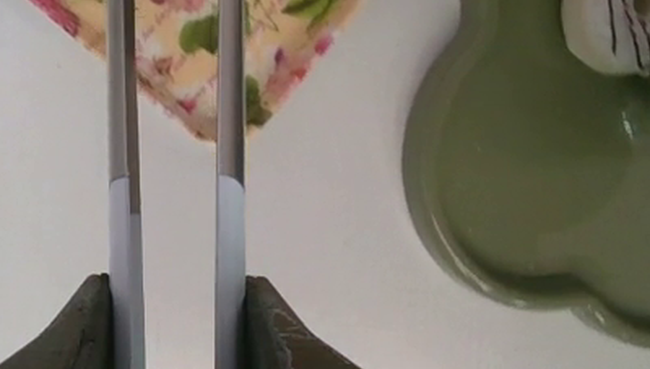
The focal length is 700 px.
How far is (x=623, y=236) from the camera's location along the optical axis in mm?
422

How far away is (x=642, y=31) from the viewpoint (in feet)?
1.230

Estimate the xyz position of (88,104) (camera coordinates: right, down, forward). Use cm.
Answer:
(-10.9, -3.7, 30.9)

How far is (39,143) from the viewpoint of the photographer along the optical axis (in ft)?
0.993

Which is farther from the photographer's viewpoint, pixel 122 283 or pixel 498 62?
pixel 498 62

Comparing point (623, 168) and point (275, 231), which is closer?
point (275, 231)

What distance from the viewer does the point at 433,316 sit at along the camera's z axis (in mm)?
390

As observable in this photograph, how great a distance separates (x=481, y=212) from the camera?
1.265 ft

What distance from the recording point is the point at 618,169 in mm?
415

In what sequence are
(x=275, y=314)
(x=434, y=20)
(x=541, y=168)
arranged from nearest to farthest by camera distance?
(x=275, y=314) < (x=434, y=20) < (x=541, y=168)

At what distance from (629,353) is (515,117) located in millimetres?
163

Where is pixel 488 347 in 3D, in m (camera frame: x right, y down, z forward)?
(0.087, 0.090, 0.405)

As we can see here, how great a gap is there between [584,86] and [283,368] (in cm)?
34.5

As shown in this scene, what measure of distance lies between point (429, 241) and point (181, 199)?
0.431ft

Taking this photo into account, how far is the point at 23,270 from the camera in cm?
30.7

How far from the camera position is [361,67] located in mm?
357

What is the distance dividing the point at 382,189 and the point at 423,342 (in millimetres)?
88

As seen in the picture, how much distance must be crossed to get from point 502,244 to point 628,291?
8.6cm

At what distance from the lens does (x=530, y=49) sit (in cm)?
38.4

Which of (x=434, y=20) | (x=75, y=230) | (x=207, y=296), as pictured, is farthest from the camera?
(x=434, y=20)

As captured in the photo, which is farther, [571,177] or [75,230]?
[571,177]

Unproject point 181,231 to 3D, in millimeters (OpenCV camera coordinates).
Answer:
(-70, 23, 333)

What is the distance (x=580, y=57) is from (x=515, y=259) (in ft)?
0.356
